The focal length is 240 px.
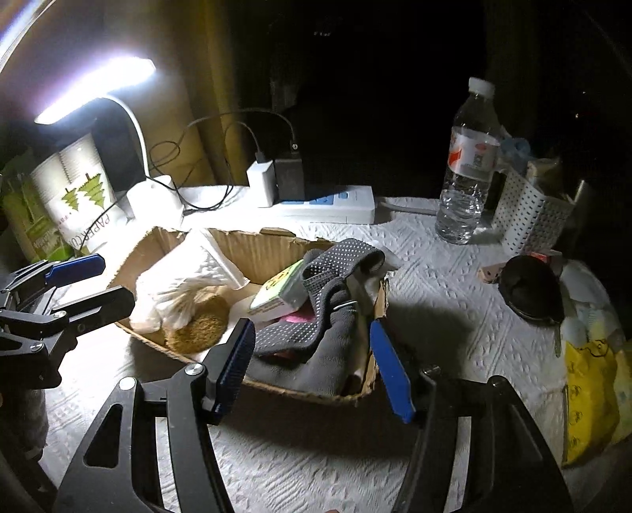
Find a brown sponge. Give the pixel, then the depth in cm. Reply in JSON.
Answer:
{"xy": [198, 324], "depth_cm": 19.4}

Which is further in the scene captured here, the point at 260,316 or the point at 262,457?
the point at 260,316

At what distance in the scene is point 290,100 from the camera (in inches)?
15.29

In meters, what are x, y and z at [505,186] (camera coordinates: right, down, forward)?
(0.300, -0.110, 0.278)

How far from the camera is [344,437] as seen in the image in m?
0.15

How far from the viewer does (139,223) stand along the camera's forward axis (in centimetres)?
35.8

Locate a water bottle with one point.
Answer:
(466,166)

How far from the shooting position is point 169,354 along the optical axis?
0.14 meters

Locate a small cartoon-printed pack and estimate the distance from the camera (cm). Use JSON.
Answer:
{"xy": [281, 292], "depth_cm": 18.1}

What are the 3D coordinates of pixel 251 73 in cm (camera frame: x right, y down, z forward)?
(-12.2, -36.1, 36.7)

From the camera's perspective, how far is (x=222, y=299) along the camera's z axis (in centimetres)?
23.7

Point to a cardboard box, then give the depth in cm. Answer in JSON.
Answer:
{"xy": [273, 241], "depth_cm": 22.5}

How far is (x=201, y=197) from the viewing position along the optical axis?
16.29 inches

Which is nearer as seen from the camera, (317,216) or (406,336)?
(406,336)

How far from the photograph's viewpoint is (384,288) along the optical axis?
0.18 m

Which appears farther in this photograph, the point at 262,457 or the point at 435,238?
the point at 435,238

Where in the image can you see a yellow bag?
(589, 391)

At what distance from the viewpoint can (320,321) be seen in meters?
0.17

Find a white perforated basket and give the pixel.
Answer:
(529, 217)

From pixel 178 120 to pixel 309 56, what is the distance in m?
0.30

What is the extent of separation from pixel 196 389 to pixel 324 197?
32.3 cm

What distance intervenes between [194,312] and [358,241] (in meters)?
0.16

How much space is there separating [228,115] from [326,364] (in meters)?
0.51
